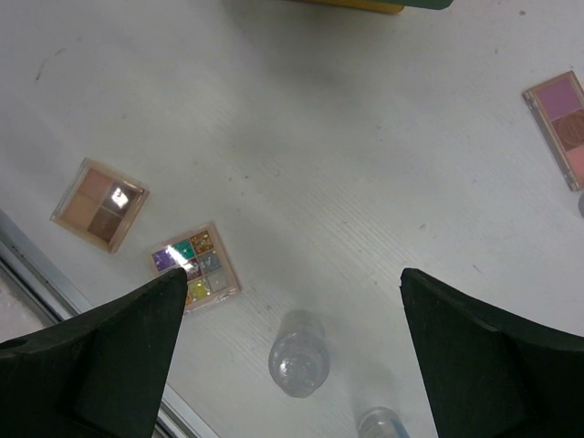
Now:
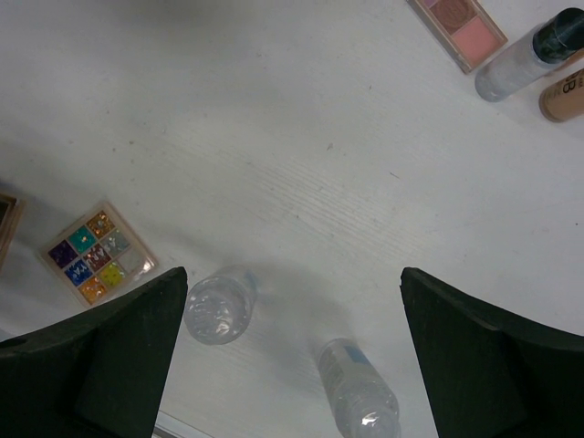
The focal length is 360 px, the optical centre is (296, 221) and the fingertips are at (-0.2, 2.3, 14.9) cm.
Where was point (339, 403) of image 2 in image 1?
out of view
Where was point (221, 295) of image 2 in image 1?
[311, 354]
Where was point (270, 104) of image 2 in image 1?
[377, 173]
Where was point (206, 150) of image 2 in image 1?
[309, 200]
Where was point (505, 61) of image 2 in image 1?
out of view
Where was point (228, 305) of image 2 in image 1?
[313, 362]
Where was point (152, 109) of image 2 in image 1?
[272, 151]
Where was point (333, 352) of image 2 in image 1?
[380, 422]
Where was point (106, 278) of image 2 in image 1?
[193, 291]
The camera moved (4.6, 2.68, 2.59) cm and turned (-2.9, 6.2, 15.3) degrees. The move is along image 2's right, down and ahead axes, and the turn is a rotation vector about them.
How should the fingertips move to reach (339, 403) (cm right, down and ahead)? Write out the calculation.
Match in image 1: out of view, so can't triangulate
Depth ≈ 21.7 cm
Right of the camera = (x − centre x) × depth ÷ focal length = (339 − 296) × 21.7 ÷ 360 = 2.6 cm
Down from the camera = (y − centre y) × depth ÷ focal length = (403 − 221) × 21.7 ÷ 360 = 11.0 cm
From the fingertips = (right, down, depth) − fingertips = (2.6, 11.0, 21.7) − (-0.2, 2.3, 14.9) = (2.8, 8.7, 6.8) cm
Between the fingers? no
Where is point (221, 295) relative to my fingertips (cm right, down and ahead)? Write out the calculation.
Match in image 1: (311, 354)
Lens distortion: small
With the camera's turn undone = (311, 354) rotated by (2.9, -6.2, -15.3) degrees = (304, 330)
Disparity in x = 304 − 221 = 83 px
Pixels from centre = 304 − 296 = 8 px
Depth = (focal length × move right − pixels from centre × move ahead) ÷ disparity = (360 × 4.6 − 8 × 2.59) ÷ 83 = (1656 − 20.72) ÷ 83 = 1635.28 ÷ 83 = 19.7 cm
Right of the camera = (x − centre x) × depth ÷ focal length = (221 − 296) × 19.7 ÷ 360 = -4.1 cm
Down from the camera = (y − centre y) × depth ÷ focal length = (295 − 221) × 19.7 ÷ 360 = 4.0 cm
From the fingertips = (right, down, depth) − fingertips = (-4.1, 4.0, 19.7) − (-0.2, 2.3, 14.9) = (-3.9, 1.7, 4.8) cm
Between the fingers? no
